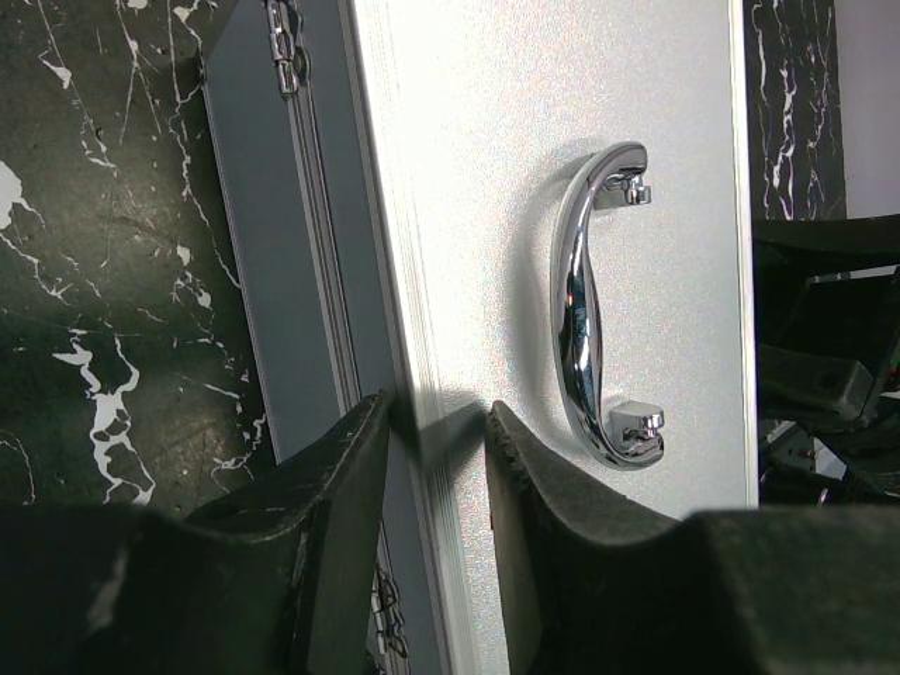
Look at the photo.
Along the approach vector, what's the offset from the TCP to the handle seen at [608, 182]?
52 mm.
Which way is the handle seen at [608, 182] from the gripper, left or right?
Right.
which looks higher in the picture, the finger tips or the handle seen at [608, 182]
The handle seen at [608, 182].
